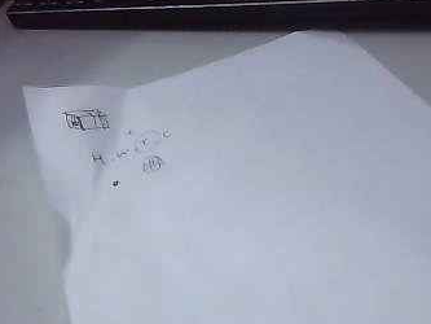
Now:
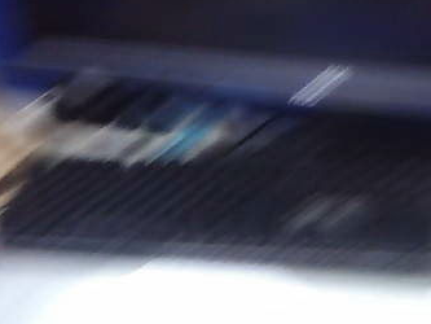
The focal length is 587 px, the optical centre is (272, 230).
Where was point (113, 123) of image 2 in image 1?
out of view
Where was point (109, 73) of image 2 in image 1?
out of view
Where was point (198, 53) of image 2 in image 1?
out of view
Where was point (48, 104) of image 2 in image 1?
out of view
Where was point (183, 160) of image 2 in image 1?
out of view
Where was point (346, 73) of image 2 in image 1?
out of view
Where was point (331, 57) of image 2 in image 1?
out of view
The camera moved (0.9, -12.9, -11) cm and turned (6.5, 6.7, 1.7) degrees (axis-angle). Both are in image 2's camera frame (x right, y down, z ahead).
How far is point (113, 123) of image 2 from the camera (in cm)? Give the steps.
In image 1: out of view, so can't triangulate
Estimated depth ~ 67.7 cm
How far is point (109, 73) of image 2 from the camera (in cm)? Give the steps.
In image 1: out of view, so can't triangulate
Estimated depth ~ 56.1 cm
